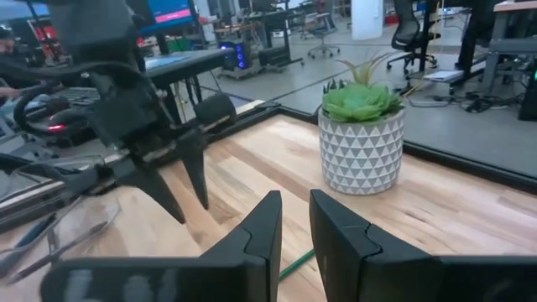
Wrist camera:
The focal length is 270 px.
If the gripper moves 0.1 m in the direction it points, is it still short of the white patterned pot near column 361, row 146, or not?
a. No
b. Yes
b
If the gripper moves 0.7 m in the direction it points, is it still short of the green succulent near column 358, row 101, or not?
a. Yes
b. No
b
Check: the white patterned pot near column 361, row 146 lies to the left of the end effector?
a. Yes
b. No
b
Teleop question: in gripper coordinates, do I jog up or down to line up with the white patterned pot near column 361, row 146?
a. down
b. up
a
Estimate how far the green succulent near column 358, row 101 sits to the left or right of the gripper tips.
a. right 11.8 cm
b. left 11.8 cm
a
